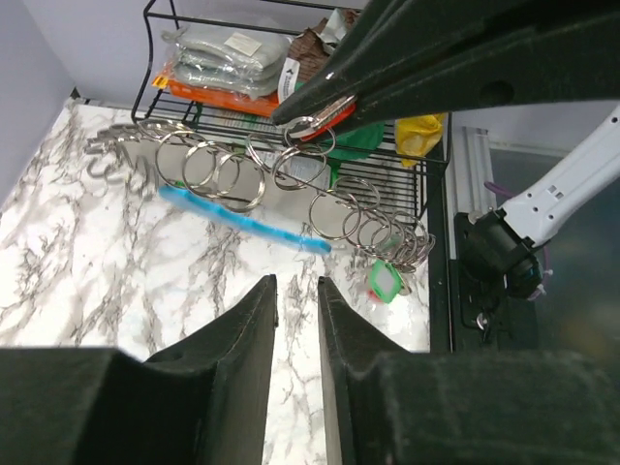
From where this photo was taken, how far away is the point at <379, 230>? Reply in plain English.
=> 62.6 centimeters.
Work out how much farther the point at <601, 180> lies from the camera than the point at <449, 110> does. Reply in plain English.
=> Roughly 27.4 centimeters farther from the camera.
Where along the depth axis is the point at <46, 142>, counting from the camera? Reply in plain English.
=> 69.1 centimeters, roughly.
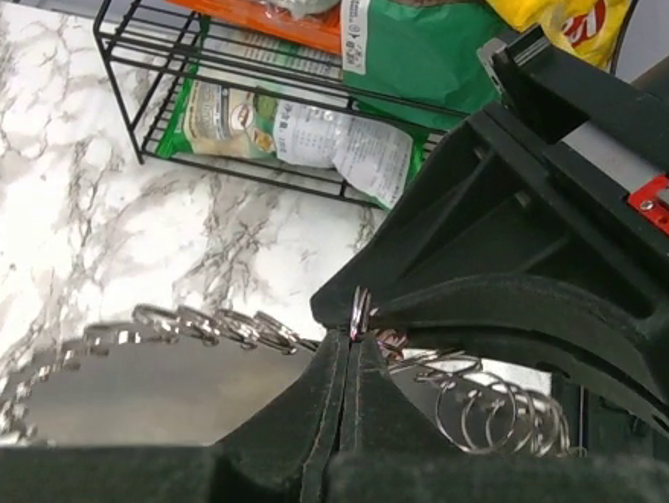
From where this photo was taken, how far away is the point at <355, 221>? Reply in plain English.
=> 62.5 centimeters.
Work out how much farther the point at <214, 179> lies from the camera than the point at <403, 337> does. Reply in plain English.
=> Roughly 47.0 centimeters farther from the camera.
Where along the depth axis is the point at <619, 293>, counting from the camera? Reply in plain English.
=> 11.2 centimeters, roughly.
